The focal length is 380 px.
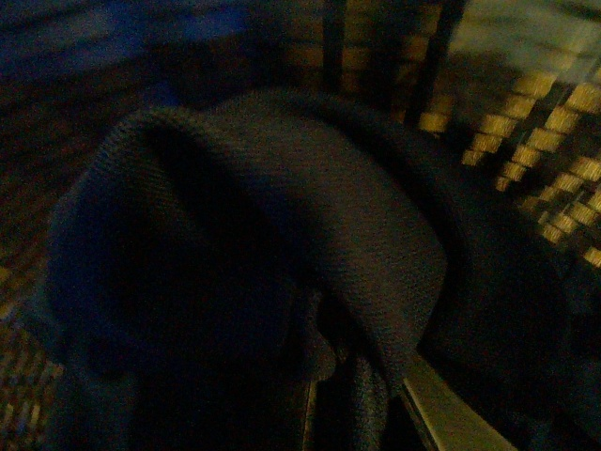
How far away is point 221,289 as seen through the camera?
0.220 ft

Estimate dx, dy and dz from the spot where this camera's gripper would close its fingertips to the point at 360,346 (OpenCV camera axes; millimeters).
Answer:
(3, -2, -34)

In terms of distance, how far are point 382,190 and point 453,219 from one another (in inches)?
0.79

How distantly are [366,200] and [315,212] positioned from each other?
14 mm

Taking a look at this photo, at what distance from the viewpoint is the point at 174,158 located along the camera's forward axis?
0.199ft

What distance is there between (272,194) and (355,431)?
0.138ft

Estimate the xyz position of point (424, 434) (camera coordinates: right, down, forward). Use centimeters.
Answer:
(2.0, 3.2, 5.9)

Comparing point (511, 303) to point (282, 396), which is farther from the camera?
point (511, 303)

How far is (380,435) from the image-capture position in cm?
6.5

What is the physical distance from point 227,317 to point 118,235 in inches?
0.92

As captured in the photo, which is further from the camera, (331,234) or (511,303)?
(511,303)

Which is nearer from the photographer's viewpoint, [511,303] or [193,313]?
[193,313]

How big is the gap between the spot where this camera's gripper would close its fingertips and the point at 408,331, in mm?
33

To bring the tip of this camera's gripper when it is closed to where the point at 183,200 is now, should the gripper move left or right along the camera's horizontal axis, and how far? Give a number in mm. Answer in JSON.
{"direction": "left", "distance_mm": 28}

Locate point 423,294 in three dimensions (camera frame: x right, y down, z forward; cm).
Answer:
(2.5, 1.3, 7.5)

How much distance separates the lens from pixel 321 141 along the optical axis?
70mm

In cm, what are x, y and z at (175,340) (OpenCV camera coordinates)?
(-2.3, 2.1, 6.9)

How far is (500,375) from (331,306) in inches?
2.39

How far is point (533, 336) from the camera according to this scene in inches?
3.76

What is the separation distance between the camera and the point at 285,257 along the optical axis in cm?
6.7

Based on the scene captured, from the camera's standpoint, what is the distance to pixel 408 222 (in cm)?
7.8

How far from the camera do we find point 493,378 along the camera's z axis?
0.096 m

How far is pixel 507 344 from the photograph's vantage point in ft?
0.310
